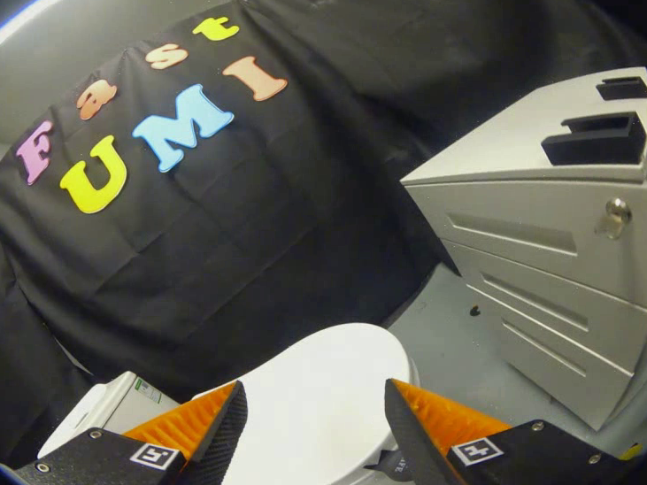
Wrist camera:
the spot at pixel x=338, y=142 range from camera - 116 cm
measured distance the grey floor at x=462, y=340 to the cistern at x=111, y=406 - 100 cm
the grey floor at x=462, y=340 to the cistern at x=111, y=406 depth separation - 52 cm
